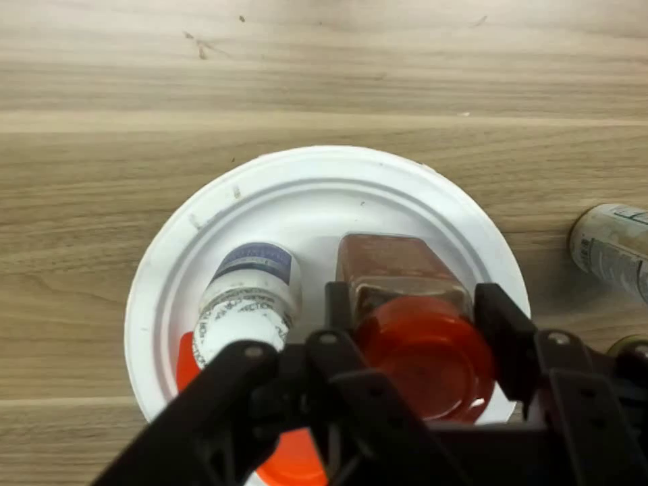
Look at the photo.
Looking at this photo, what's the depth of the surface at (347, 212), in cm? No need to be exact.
26
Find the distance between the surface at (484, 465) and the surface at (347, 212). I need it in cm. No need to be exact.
19
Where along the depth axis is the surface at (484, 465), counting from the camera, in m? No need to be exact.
0.09
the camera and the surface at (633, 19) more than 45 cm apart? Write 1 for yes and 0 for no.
0
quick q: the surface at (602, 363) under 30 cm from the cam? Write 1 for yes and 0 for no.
1
